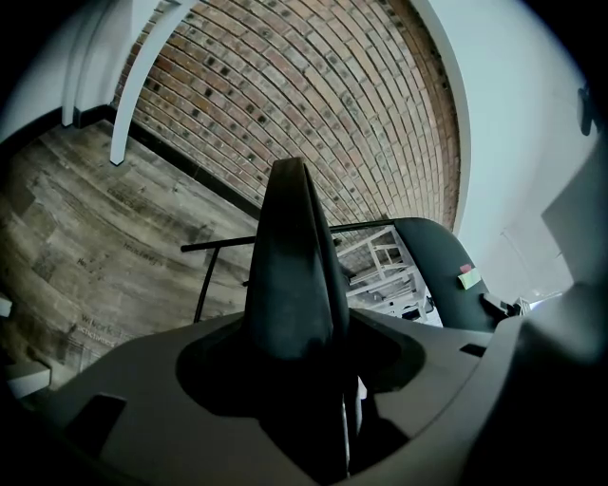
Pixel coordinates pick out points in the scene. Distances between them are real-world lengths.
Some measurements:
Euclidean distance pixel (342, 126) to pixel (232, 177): 0.63 m
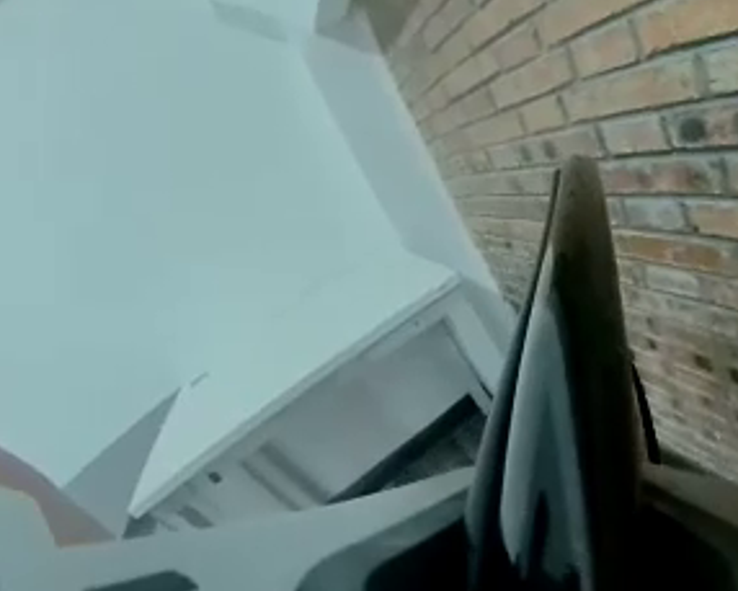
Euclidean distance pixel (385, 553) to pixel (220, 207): 1.20 m
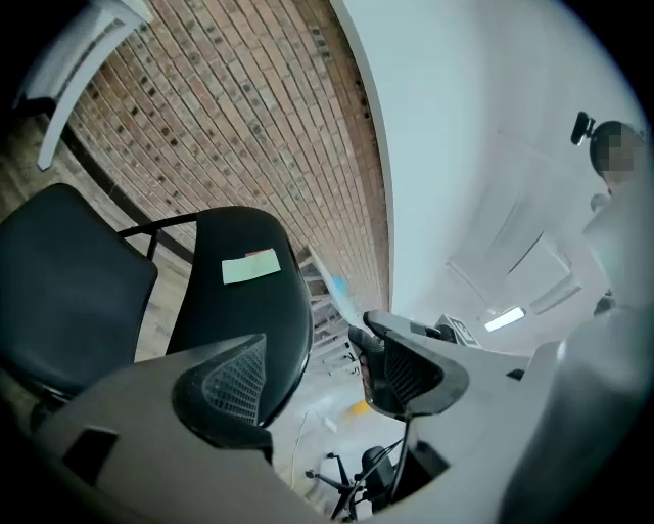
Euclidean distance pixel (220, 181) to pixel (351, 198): 0.80 m
